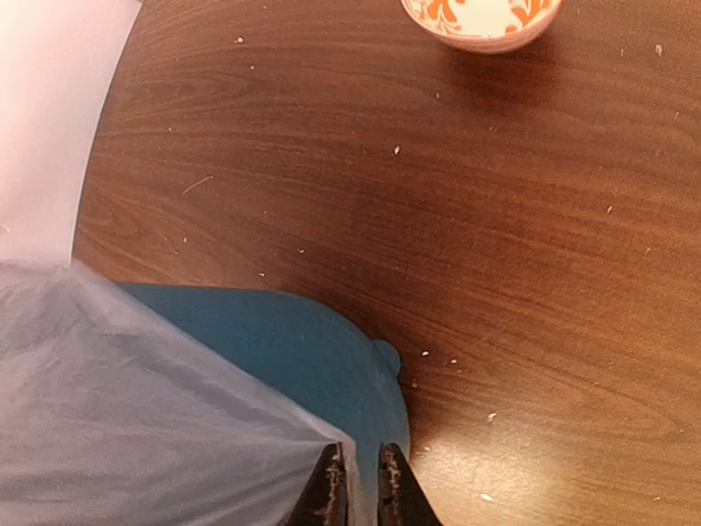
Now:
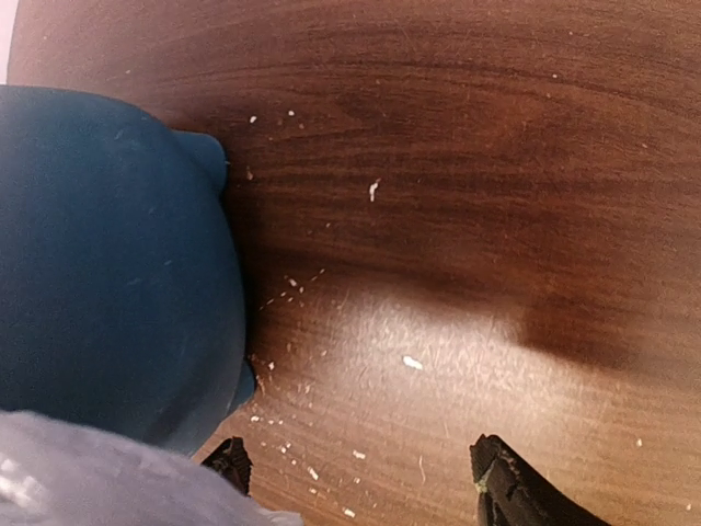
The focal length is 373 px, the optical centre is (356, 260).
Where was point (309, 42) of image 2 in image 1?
[477, 323]
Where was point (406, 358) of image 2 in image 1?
[484, 495]
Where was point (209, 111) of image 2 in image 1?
[390, 331]
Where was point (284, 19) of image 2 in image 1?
[463, 298]
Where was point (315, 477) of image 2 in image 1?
out of view
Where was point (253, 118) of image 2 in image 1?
[426, 353]
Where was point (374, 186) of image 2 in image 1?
[493, 415]
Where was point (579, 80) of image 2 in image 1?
[606, 387]
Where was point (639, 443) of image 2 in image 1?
out of view
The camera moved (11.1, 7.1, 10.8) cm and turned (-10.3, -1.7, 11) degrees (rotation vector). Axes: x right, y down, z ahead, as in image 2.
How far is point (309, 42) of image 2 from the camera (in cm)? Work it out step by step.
In image 1: (477, 323)
Lens distortion: too large to triangulate
Estimated depth ≈ 13.3 cm
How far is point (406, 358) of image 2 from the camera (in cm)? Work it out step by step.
In image 1: (484, 495)
Lens distortion: too large to triangulate
Estimated depth ≈ 14.4 cm
